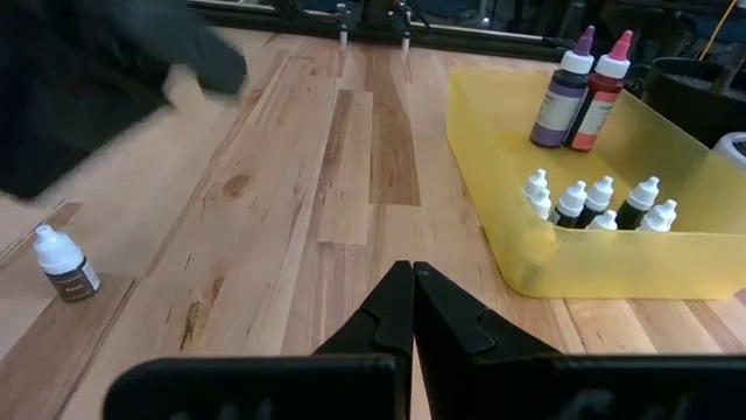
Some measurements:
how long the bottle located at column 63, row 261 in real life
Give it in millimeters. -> Around 46 millimeters, longest side.
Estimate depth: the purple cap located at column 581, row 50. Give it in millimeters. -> It's 359 millimeters away.
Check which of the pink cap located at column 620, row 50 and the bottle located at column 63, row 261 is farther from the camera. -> The pink cap is farther.
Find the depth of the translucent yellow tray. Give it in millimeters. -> Roughly 226 millimeters from the viewpoint.
